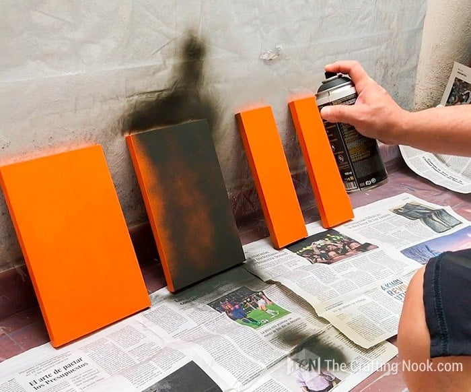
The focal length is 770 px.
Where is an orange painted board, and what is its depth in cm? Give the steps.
Position in the image: (271, 176)
Edges: (254, 109), (291, 242)
Apparent span = √((291 − 254)² + (242 − 109)²) = 138 px
True span ≈ 22.6 cm
Depth = focal length × true span ÷ apparent span = 770 × 22.6 ÷ 138 = 126.1 cm
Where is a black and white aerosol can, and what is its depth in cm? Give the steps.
Position in the image: (349, 139)
Edges: (326, 72), (368, 188)
Apparent span = √((368 − 326)² + (188 − 72)²) = 123 px
True span ≈ 17.6 cm
Depth = focal length × true span ÷ apparent span = 770 × 17.6 ÷ 123 = 110.2 cm
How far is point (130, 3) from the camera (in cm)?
104.7
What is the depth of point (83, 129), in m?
1.065
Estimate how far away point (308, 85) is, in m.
1.320
